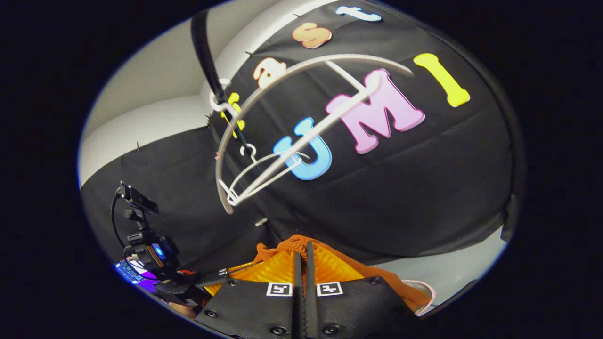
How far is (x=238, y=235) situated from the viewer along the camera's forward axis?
1008 mm

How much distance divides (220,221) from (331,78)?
1.256m

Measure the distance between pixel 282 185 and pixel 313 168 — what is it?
0.803 ft

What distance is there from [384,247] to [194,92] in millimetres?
2763

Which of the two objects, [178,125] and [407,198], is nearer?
[407,198]

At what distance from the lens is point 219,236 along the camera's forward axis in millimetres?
921

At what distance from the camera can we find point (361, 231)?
2.434ft

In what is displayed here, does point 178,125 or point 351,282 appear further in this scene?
point 178,125

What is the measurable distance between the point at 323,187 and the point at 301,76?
66.8 cm

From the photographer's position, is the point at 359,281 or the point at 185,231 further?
the point at 185,231

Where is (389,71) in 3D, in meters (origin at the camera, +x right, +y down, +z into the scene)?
(0.355, -0.473, 0.398)

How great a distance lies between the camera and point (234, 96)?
2.840ft

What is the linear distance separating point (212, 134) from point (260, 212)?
0.883 metres

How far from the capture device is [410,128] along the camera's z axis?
455mm

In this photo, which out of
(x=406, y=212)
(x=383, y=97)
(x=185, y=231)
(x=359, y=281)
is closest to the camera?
(x=359, y=281)

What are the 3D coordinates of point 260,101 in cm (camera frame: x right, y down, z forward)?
(-25.6, -48.7, 78.9)

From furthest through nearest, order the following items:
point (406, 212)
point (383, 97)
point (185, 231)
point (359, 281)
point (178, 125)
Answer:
point (178, 125) > point (185, 231) > point (406, 212) > point (383, 97) > point (359, 281)

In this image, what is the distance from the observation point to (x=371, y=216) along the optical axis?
2.222 feet

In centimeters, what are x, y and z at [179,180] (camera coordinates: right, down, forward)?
(-95.7, 6.4, 87.6)

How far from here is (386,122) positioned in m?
0.500

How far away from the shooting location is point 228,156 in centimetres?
108.1

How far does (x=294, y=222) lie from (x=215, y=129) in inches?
42.34

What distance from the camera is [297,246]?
133 mm
